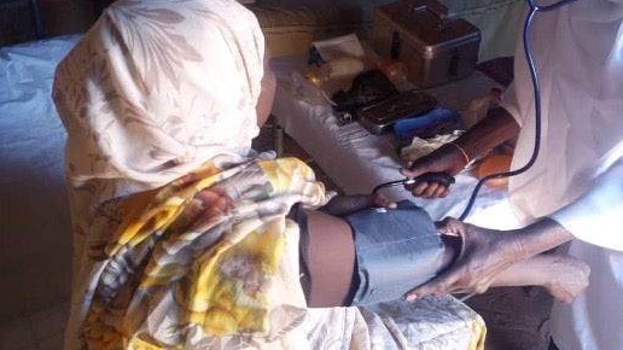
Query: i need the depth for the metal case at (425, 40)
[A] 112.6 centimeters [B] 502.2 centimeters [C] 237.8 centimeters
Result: [C]
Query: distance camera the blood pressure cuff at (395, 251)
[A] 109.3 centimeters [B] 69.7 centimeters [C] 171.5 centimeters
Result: [C]
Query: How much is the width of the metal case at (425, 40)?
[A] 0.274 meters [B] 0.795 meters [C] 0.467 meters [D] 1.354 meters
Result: [A]
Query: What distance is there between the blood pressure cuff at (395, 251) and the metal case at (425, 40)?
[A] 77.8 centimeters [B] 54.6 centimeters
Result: [A]
